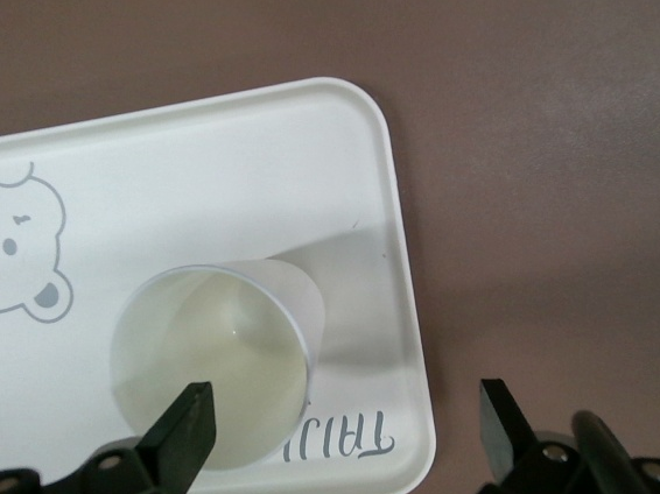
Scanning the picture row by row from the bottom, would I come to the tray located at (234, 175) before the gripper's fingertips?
nope
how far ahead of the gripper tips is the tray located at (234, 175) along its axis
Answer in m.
0.086
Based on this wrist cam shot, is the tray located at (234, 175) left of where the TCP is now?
yep
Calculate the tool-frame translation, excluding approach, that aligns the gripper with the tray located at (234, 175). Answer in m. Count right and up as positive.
-0.063, 0.076
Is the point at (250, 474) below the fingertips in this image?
yep
